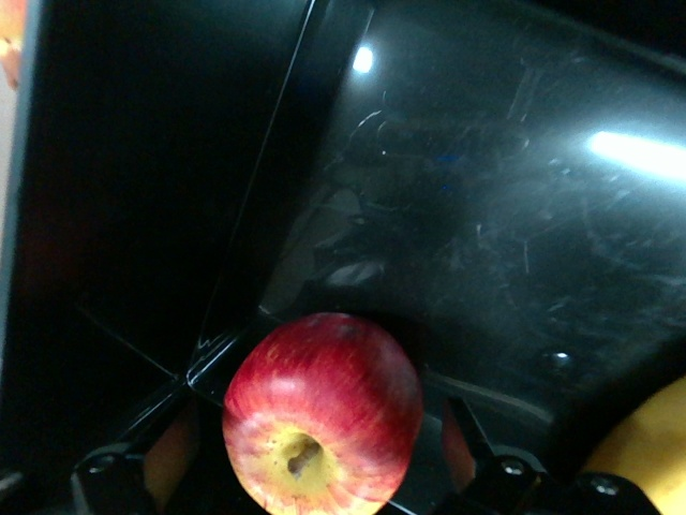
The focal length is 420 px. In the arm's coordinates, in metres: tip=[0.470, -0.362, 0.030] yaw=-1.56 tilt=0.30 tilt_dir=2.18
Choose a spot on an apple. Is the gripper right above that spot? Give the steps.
Apple: at (323, 418)
Spot straight below the gripper: (320, 419)
Offset right in the image ≈ 0.012 m
Offset up in the image ≈ 0.025 m
Image right, in the arm's axes = (cos(yaw), sin(yaw)) = (cos(-1.56), sin(-1.56)) = (0.011, -1.000)
Image up, in the arm's axes = (-sin(yaw), cos(yaw)) = (1.000, 0.011)
Move = offset right × image right + offset up × image up = 0.012 × (0.011, -1.000) + 0.025 × (1.000, 0.011) = (0.025, -0.012) m
Goal = tip + move = (0.470, -0.362) + (0.025, -0.012) = (0.495, -0.374) m
Length of the move = √(0.025² + (-0.012)²) = 0.028 m
Lined up (within 0.02 m)? 0.028 ≥ 0.02, so no
